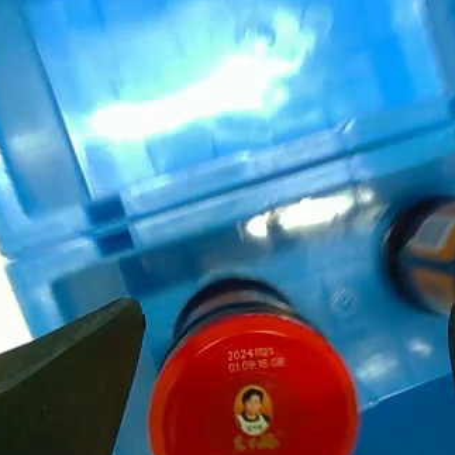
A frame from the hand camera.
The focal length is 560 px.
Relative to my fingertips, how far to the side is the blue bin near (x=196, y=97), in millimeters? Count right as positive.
-58

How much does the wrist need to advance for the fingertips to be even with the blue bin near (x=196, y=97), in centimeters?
16.9

